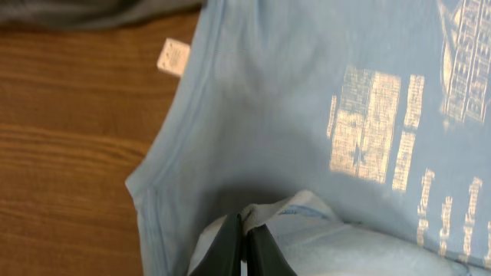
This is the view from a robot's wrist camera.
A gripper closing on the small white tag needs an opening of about 0.024 meters.
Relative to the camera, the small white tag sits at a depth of 0.213 meters.
